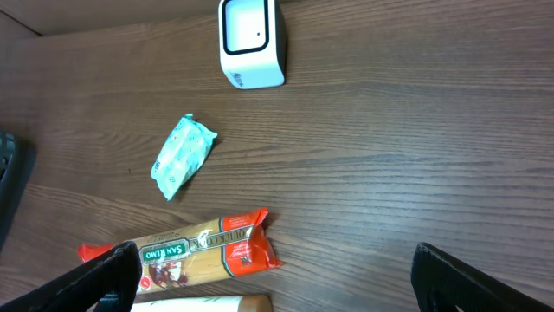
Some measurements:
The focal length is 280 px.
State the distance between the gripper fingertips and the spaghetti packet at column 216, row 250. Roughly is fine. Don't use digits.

Twenty-eight centimetres

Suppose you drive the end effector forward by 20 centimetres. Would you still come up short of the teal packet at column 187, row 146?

Yes

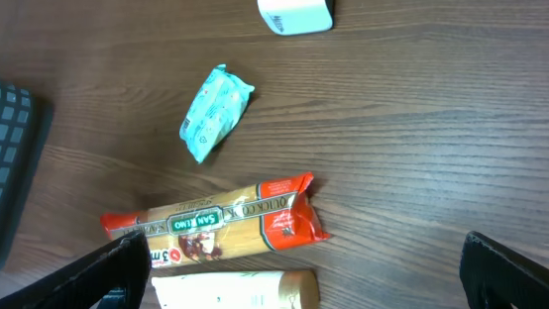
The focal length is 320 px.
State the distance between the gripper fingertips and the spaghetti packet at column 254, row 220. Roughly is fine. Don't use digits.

Twenty-seven centimetres

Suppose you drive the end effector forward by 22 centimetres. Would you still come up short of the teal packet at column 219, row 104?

Yes

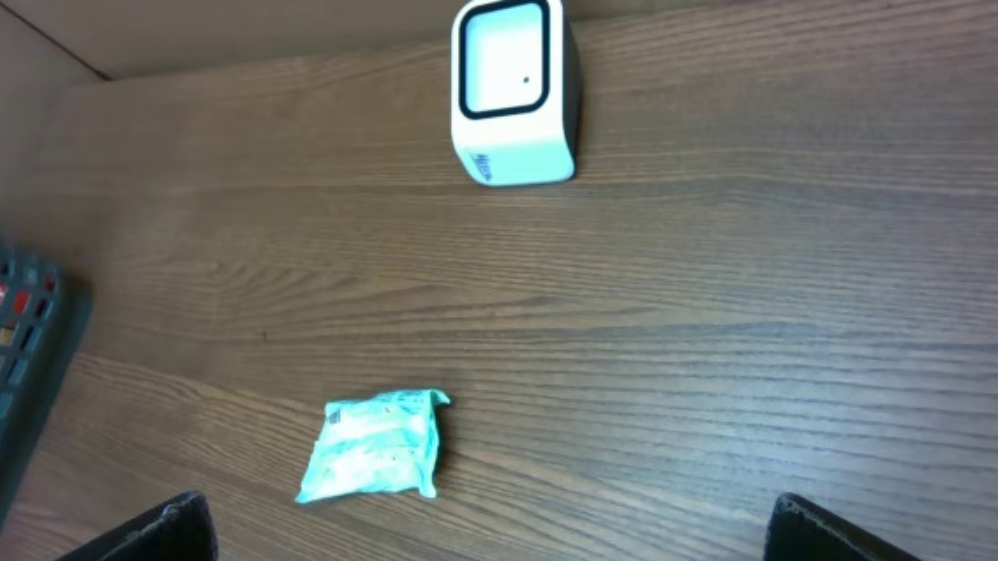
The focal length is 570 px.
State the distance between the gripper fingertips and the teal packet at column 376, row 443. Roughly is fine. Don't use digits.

Thirty-four centimetres

